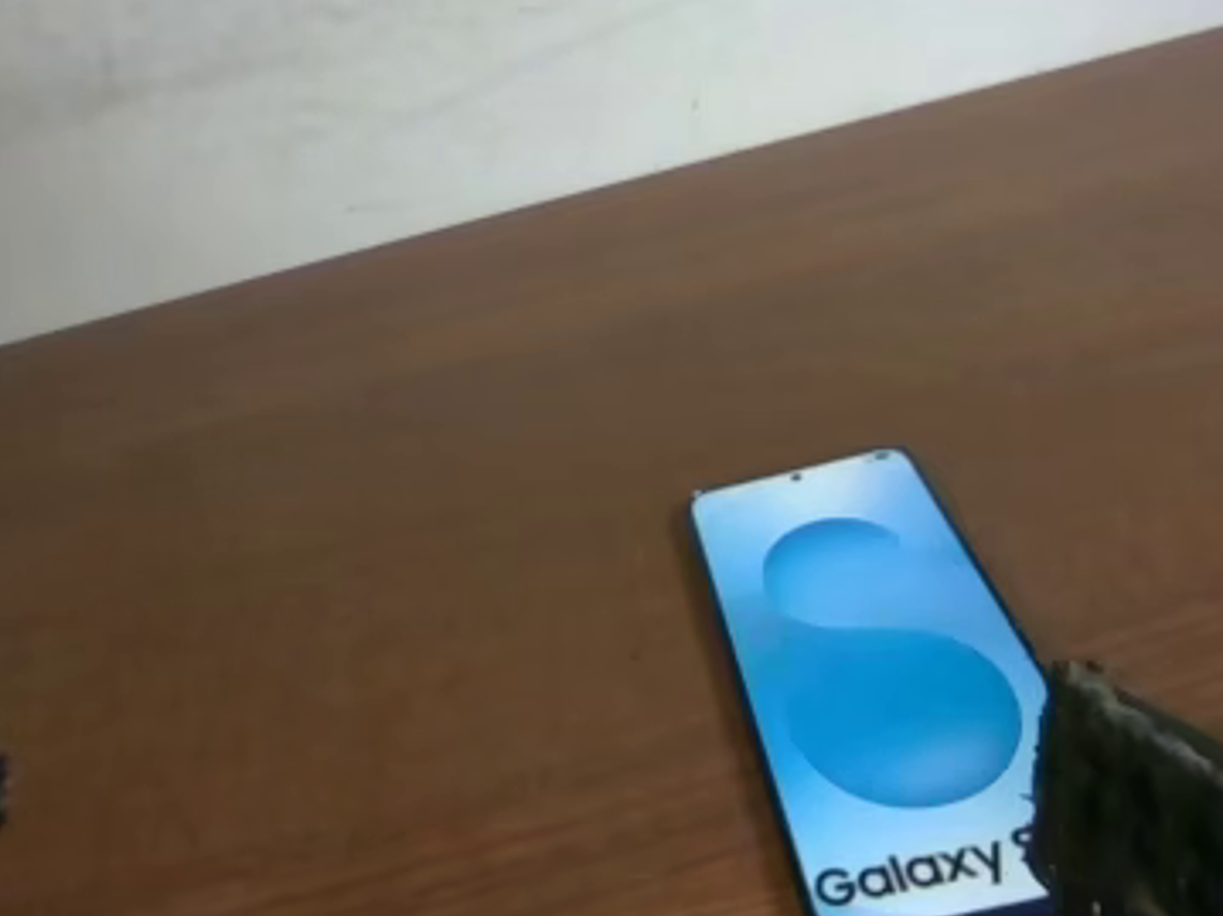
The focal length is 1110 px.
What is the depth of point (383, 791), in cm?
30.4
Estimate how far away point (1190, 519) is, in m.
0.318
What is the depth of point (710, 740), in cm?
29.3
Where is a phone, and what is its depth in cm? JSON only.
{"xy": [877, 641], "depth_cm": 30.0}
